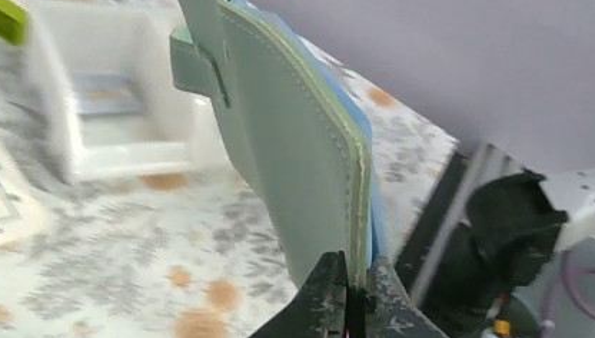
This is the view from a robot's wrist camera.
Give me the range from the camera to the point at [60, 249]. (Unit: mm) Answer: It's roughly 500 mm from the lens.
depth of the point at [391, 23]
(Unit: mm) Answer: 851 mm, roughly.
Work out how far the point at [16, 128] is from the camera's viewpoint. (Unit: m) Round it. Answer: Looks like 0.57 m.
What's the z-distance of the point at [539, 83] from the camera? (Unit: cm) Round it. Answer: About 80 cm.
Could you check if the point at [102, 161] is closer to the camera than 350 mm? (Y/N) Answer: N
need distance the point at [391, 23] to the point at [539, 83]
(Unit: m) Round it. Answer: My estimate is 0.22 m.
